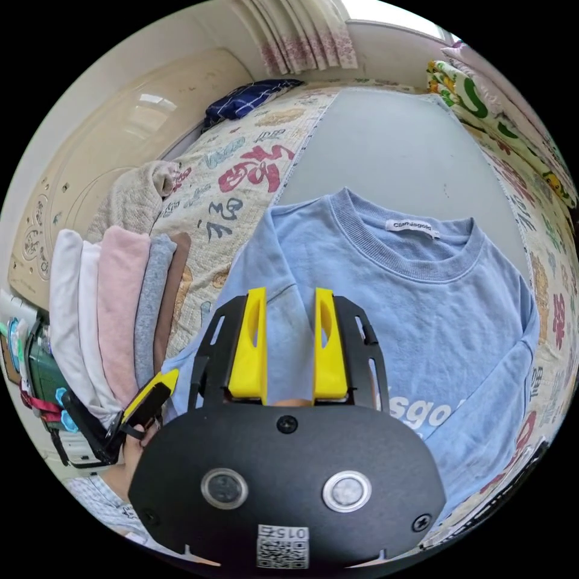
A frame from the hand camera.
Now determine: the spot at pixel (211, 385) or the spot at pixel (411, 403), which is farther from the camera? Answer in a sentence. Of the two, the spot at pixel (211, 385) and the spot at pixel (411, 403), the farther is the spot at pixel (411, 403).
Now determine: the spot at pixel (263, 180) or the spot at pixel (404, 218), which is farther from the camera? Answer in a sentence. Of the two, the spot at pixel (263, 180) and the spot at pixel (404, 218), the farther is the spot at pixel (263, 180).
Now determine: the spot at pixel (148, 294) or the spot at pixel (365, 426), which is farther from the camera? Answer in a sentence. Of the two, the spot at pixel (148, 294) and the spot at pixel (365, 426), the farther is the spot at pixel (148, 294).
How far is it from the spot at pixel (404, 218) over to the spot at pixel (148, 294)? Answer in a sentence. The distance of the spot at pixel (404, 218) from the spot at pixel (148, 294) is about 45.3 cm.
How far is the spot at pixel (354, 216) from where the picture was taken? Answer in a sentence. The spot at pixel (354, 216) has a depth from the camera of 21.3 cm.
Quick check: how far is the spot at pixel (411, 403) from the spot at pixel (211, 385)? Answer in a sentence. The Euclidean distance from the spot at pixel (411, 403) to the spot at pixel (211, 385) measures 20.6 cm.
